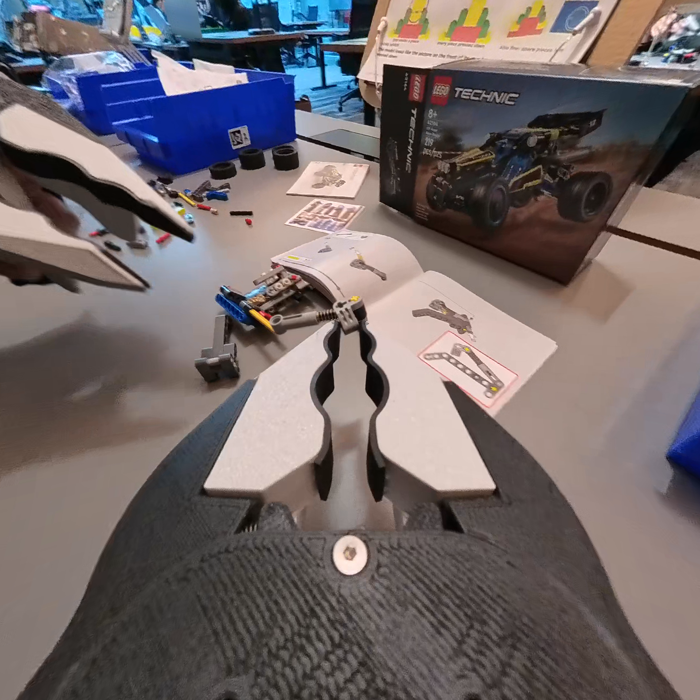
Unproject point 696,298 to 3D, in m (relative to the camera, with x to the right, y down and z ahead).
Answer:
(0.310, -0.046, 0.262)

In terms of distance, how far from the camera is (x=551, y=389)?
20.4cm

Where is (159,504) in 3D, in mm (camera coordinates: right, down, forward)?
(-39, 32, 60)

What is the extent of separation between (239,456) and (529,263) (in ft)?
1.051

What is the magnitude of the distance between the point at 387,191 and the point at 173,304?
0.293 meters

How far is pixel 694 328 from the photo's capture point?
23.8cm

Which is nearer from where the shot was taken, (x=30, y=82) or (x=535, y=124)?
(x=535, y=124)

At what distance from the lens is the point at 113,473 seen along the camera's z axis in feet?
0.576

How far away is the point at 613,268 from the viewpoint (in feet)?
0.970

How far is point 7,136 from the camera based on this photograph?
0.144 metres

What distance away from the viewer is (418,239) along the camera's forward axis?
34.5cm

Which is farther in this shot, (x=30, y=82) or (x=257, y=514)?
(x=30, y=82)

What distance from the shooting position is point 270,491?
6.3cm

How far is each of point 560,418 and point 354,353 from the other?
0.476 feet

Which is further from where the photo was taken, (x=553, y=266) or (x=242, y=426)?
(x=553, y=266)

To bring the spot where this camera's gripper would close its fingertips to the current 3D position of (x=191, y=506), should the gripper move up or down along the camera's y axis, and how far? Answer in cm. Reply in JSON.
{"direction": "down", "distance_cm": 4.6}

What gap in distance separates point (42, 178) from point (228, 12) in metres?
4.817

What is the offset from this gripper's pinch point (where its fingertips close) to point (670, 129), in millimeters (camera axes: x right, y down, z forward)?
(212, -131, 41)

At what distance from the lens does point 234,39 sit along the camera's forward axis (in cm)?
239.3

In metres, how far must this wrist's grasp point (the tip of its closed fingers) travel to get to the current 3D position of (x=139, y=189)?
0.133

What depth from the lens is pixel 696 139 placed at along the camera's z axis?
0.927 m

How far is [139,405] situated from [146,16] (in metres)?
5.117

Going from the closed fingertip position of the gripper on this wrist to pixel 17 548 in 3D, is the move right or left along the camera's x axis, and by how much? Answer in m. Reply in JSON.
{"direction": "left", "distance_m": 0.172}

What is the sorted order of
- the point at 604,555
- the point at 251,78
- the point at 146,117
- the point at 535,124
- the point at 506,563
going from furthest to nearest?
the point at 251,78
the point at 146,117
the point at 535,124
the point at 604,555
the point at 506,563

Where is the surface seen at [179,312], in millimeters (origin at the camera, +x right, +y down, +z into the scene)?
(-157, -35, 271)

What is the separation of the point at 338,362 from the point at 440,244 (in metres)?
0.205

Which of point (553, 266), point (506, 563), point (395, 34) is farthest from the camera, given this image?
point (395, 34)
